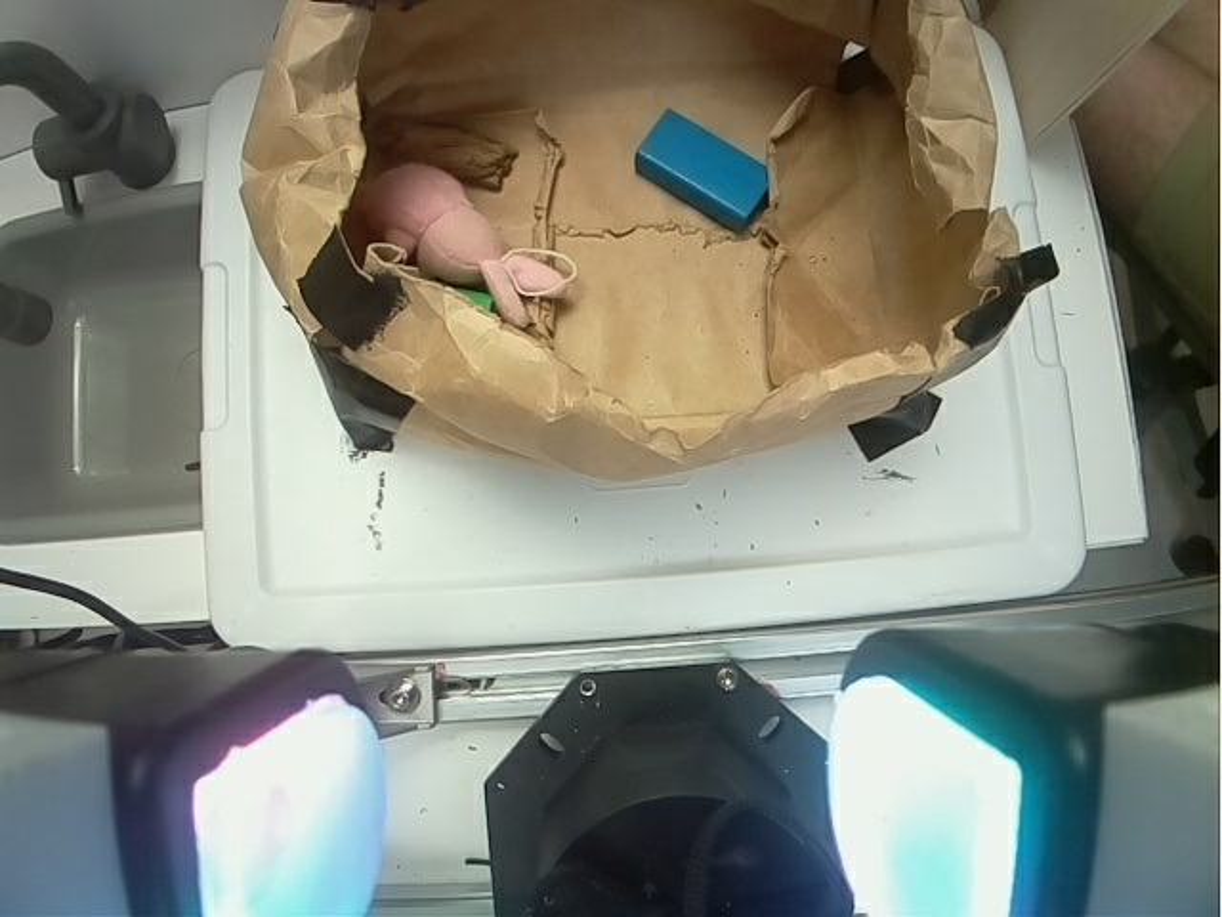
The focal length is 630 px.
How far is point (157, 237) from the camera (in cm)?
34.6
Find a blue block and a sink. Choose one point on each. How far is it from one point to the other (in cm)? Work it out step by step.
Blue block: pixel (705, 167), depth ≈ 28.6 cm
Sink: pixel (96, 383), depth ≈ 38.3 cm
Difference across the image ≈ 37.6 cm
Depth difference = 38.3 - 28.6 = 9.7 cm
Straight-line distance = √(difference across the image² + depth difference²) = √(37.6² + 9.7²) = 38.8 cm
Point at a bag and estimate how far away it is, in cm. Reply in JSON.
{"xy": [575, 392], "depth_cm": 16.9}
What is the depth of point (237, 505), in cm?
29.2
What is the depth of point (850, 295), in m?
0.293
